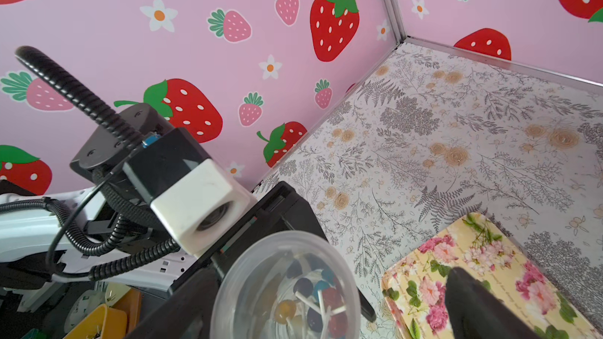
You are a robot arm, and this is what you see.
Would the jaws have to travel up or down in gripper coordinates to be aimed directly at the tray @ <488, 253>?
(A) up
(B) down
B
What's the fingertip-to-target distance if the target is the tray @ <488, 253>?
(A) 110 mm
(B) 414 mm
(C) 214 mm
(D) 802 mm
B
